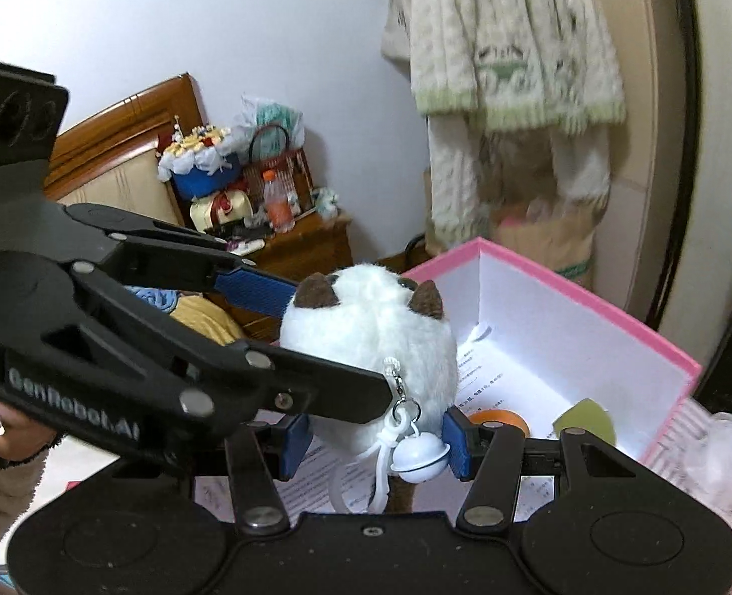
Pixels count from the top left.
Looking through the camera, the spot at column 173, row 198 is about 101.5 cm away.
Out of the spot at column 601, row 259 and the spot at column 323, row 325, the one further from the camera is the spot at column 601, row 259.
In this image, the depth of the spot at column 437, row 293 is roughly 14.8 cm.
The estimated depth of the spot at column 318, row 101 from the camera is 117.7 cm.
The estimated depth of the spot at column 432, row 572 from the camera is 4.1 cm.
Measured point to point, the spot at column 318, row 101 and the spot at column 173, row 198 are 58.9 cm apart.
